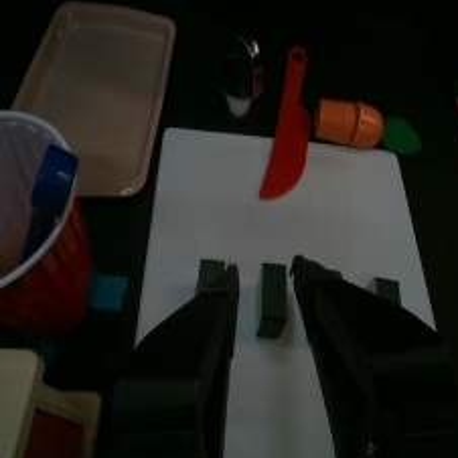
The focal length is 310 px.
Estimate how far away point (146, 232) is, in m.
0.283
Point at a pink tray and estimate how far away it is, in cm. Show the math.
Location: (102, 86)
Opposite edges: (21, 83), (158, 114)
Span in pixels = √((158 − 21)² + (114 − 83)²) = 140 px
True span ≈ 14.3 cm
Depth = focal length × true span / span in pixels = 310 × 14.3 / 140 = 31.7 cm
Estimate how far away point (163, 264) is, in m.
0.272
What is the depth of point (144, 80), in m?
0.353
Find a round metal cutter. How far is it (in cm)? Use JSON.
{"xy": [244, 59], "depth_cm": 31.0}
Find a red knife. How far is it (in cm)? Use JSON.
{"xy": [284, 142], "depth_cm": 33.7}
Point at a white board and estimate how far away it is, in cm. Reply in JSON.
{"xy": [345, 217], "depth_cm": 31.2}
